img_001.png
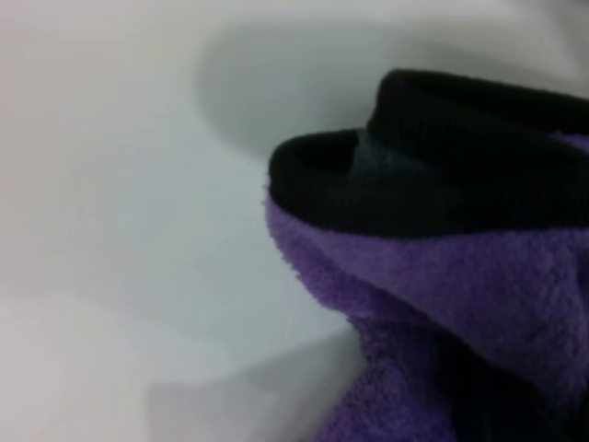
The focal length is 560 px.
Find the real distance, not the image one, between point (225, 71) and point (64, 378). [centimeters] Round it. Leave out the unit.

8

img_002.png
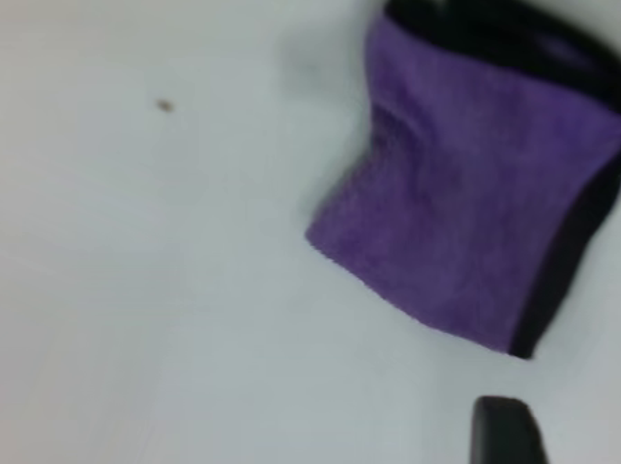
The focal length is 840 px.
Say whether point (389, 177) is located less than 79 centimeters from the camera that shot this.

Yes.

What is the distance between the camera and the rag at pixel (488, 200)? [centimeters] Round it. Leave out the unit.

33

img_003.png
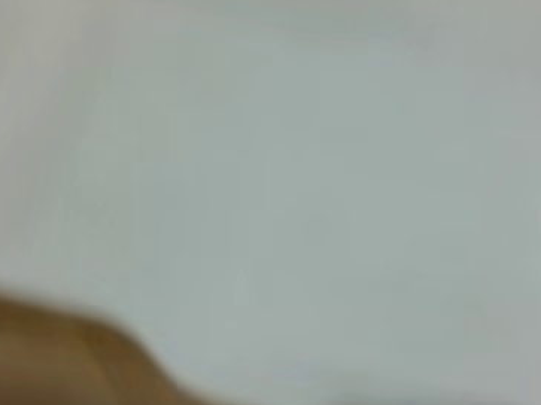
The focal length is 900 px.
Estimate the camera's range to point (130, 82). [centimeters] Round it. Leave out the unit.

46

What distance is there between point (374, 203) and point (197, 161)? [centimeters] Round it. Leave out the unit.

9

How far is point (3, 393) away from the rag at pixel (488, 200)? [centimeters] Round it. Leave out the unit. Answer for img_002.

23

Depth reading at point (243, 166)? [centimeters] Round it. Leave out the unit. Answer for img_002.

34

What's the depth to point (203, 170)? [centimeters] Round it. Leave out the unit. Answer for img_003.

45

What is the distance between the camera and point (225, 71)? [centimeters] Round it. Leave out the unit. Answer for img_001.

13

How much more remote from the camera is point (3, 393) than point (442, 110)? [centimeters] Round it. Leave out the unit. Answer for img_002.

6

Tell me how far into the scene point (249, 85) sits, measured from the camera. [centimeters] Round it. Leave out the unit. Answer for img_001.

13

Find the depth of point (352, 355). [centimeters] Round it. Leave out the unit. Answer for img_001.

14

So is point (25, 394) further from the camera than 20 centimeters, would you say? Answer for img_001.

No.

